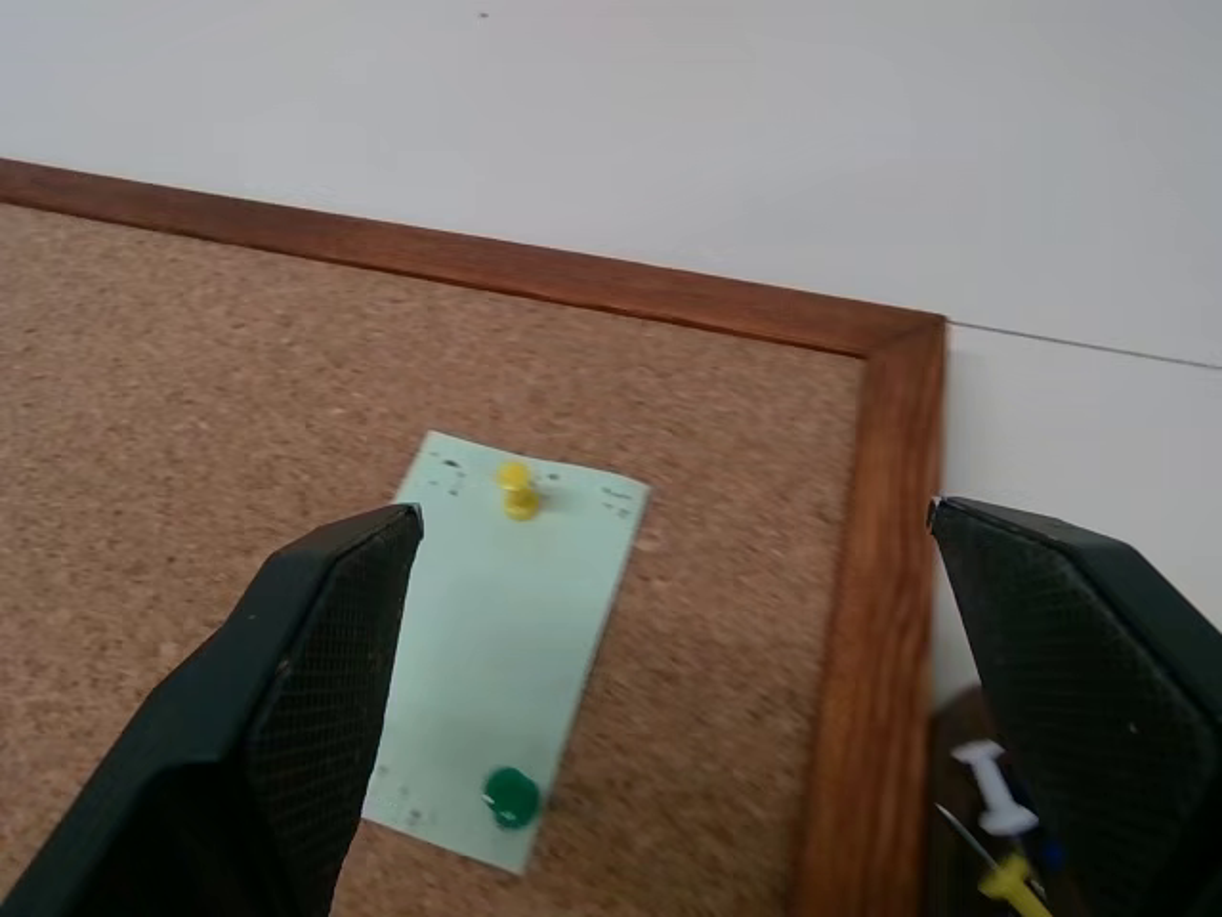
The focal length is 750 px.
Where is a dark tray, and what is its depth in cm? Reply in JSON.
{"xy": [953, 870], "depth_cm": 11.1}
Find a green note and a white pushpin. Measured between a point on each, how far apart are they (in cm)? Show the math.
Green note: at (506, 652), depth ≈ 13.4 cm
White pushpin: at (988, 774), depth ≈ 11.7 cm
Difference across the image ≈ 7.9 cm
Depth difference = 13.4 - 11.7 = 1.7 cm
Distance = √(difference across the image² + depth difference²) = √(7.9² + 1.7²) = 8.1 cm
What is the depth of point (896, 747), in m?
0.12
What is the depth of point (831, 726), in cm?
12.2
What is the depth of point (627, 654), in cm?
13.3
